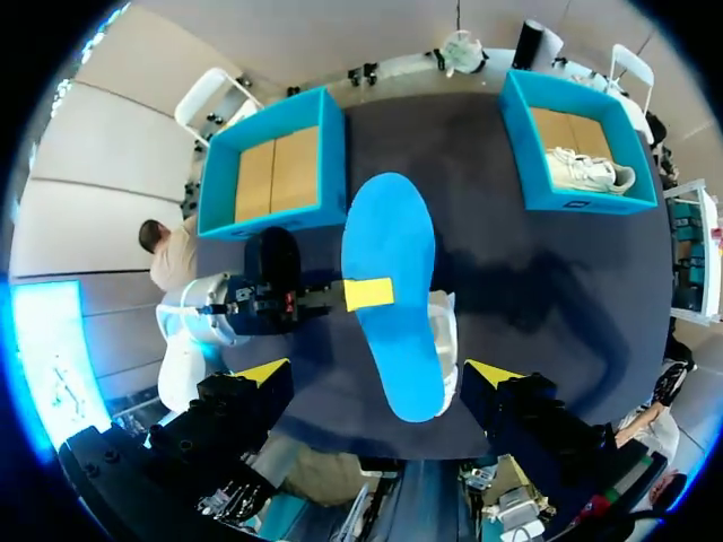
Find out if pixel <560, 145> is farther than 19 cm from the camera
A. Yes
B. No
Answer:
A.
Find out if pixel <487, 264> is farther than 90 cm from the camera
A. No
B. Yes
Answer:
A.
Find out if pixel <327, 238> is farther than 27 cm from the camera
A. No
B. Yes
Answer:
B.
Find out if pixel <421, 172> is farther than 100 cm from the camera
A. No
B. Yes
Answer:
A.
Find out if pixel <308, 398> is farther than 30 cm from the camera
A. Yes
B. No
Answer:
A.
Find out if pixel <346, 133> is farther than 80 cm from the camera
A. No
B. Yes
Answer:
A.
